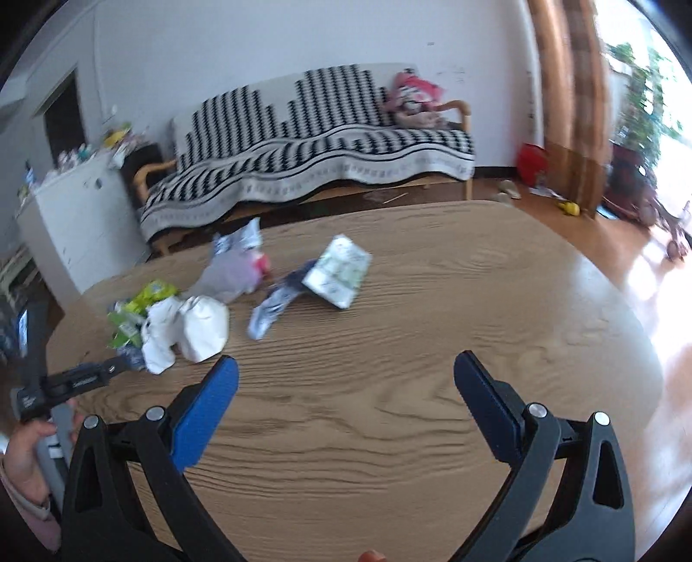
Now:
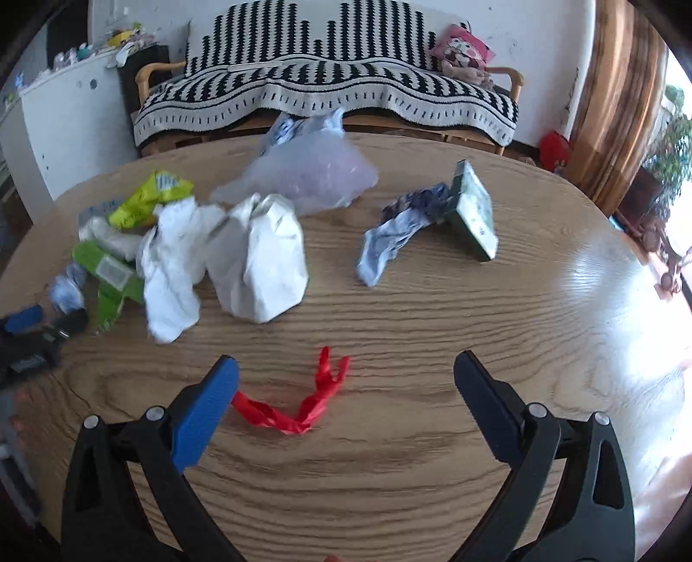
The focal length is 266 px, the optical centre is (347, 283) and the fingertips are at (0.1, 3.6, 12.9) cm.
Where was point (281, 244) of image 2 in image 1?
[201, 321]
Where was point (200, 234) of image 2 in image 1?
[171, 319]
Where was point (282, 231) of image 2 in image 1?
[202, 315]
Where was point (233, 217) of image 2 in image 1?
[179, 311]
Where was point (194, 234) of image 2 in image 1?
[169, 319]
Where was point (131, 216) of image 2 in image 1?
[138, 306]
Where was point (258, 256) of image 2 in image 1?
[189, 329]
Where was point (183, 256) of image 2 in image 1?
[163, 331]
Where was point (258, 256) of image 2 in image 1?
[189, 330]
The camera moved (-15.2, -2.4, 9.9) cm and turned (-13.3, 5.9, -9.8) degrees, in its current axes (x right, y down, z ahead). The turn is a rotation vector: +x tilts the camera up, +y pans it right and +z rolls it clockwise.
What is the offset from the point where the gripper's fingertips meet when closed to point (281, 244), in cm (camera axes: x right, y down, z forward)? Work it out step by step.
In image 1: (201, 321)
Lens distortion: too large to triangulate
Depth ≈ 14.4 cm
Right of the camera ≈ -3.7 cm
Down from the camera ≈ -2.2 cm
From the fingertips = (right, down, depth) - fingertips = (-3.7, -2.2, 14.4) - (0.1, 3.6, 12.9) = (-3.8, -5.8, 1.5) cm
Is that point where the fingertips would close? no
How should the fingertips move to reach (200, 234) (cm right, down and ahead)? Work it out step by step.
In image 1: (171, 319)
Lens distortion: too large to triangulate
Depth ≈ 15.4 cm
Right of the camera ≈ -9.7 cm
Down from the camera ≈ -3.2 cm
From the fingertips = (right, down, depth) - fingertips = (-9.7, -3.2, 15.4) - (0.1, 3.6, 12.9) = (-9.8, -6.8, 2.5) cm
Is that point where the fingertips would close? no
